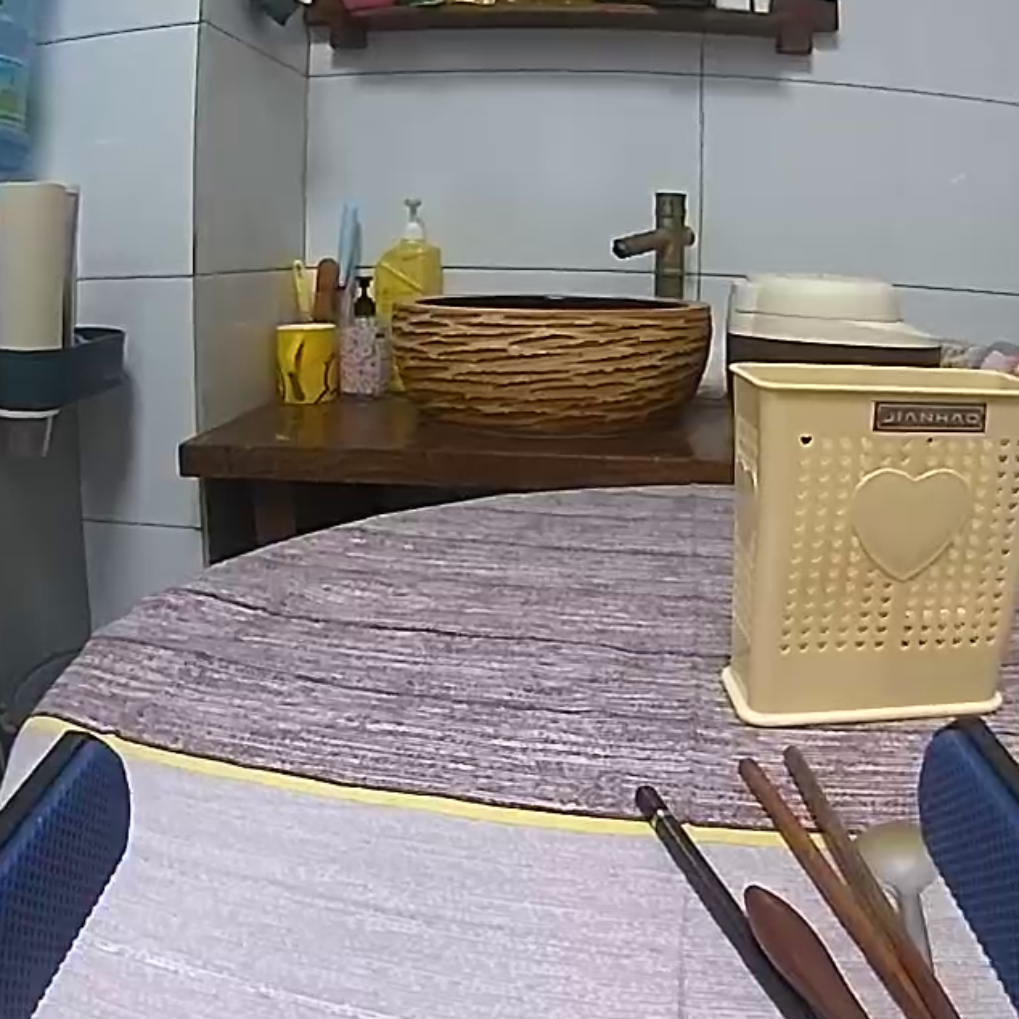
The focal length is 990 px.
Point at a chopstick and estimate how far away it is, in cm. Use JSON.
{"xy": [712, 892], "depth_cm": 29.7}
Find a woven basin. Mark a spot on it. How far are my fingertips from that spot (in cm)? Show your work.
Where the fingertips would meet: at (521, 709), depth ≈ 13.1 cm
Woven basin: at (507, 364), depth ≈ 103.2 cm
Forward = object depth − fingertip depth = 103.2 − 13.1 = 90.1 cm
Right of the fingertips ≈ -1.7 cm
Down from the fingertips ≈ -12.7 cm
Straight-line distance = √(forward² + right² + down²) = √(90.1² + (-1.7)² + (-12.7)²) = 91.0 cm
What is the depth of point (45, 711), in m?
0.405
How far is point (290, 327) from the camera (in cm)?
130.3
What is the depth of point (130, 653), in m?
0.470
